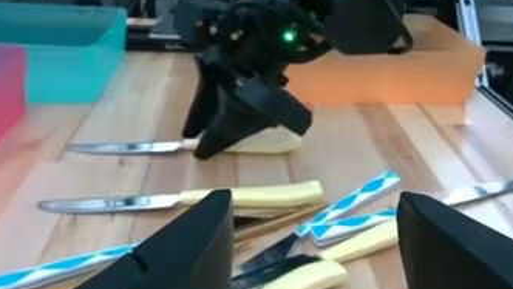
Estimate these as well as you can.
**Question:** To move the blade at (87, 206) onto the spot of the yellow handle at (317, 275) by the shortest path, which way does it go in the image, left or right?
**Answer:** right

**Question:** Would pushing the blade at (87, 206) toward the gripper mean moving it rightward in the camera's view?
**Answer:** yes

